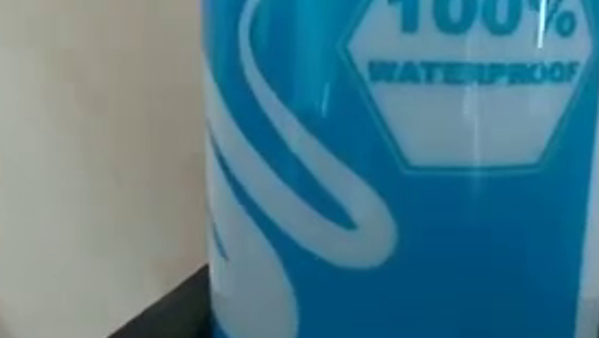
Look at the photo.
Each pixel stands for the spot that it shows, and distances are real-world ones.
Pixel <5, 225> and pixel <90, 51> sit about 4.1 cm from each other.
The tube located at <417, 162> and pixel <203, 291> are 4.1 cm apart.
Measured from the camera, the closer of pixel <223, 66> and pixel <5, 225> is pixel <223, 66>.
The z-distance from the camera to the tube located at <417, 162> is 6.4 cm.
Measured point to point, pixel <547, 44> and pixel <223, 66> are 3.1 cm apart.
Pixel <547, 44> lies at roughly 6.3 cm from the camera.
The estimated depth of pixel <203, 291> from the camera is 9.4 cm.
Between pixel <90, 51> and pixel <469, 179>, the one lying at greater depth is pixel <90, 51>.
